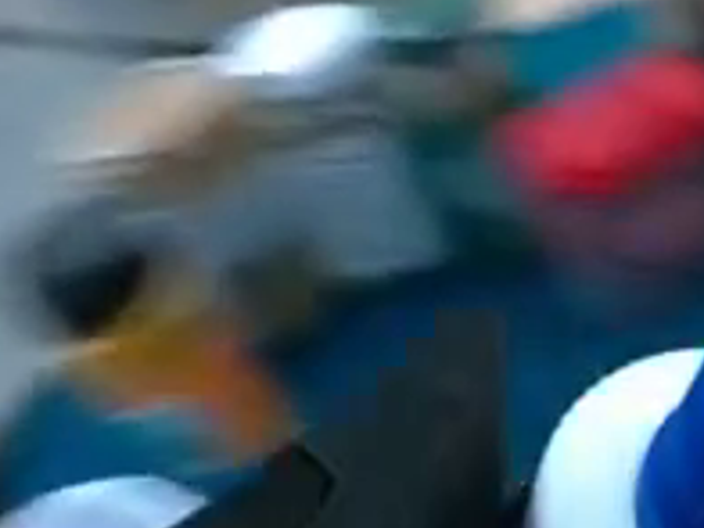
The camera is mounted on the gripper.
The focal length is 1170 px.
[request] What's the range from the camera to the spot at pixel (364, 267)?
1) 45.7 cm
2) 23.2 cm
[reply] 1) 45.7 cm
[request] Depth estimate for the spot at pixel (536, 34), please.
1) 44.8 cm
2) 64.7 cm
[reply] 1) 44.8 cm
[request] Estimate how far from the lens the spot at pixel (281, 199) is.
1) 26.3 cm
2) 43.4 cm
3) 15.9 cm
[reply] 2) 43.4 cm
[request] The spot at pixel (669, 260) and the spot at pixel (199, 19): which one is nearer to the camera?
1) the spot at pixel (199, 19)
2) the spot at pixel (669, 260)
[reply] 2) the spot at pixel (669, 260)
